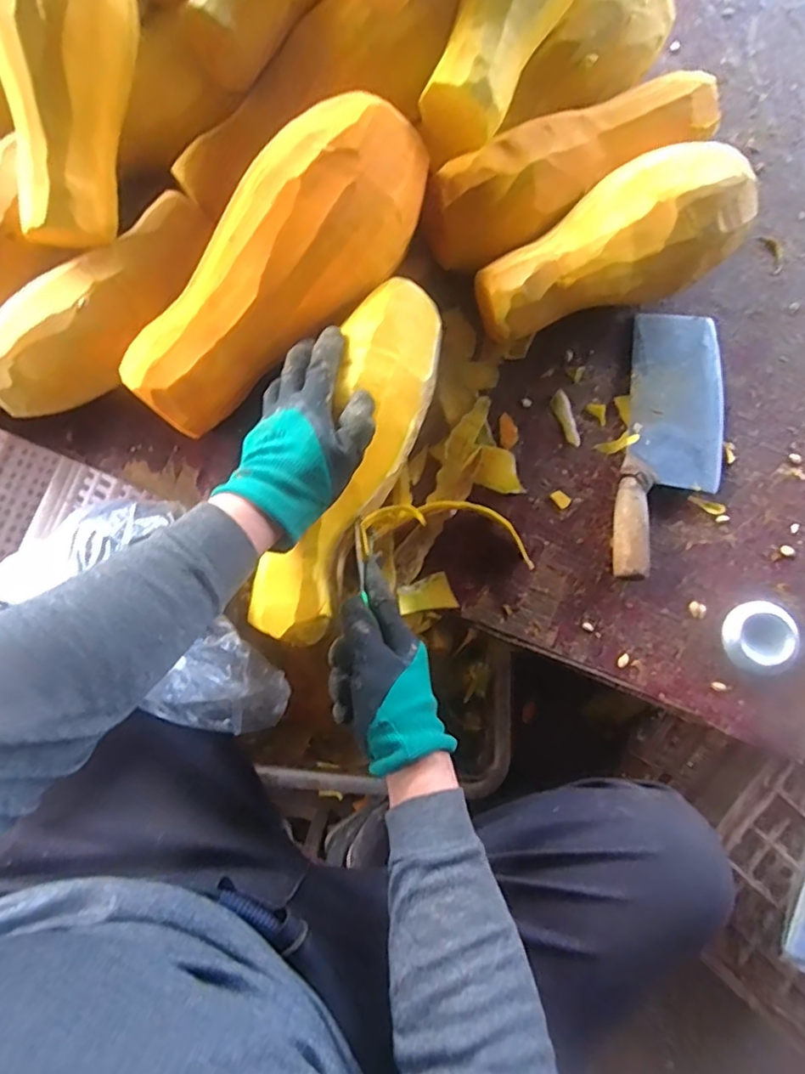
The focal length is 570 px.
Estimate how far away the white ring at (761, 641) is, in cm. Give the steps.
Edge pixels: (720, 637), (800, 637)
Physical span ≈ 7.1 cm
Span in the image = 800 − 720 = 80 px
Distance from the camera = focal length × physical span ÷ span in the image = 570 × 7.1 ÷ 80 = 50.6 cm
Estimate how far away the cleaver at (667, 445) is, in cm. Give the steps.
Edge pixels: (676, 315), (646, 577)
Physical span ≈ 25.1 cm
Span in the image = √((676 − 646)² + (577 − 315)²) = 264 px
Distance from the camera = focal length × physical span ÷ span in the image = 570 × 25.1 ÷ 264 = 54.2 cm
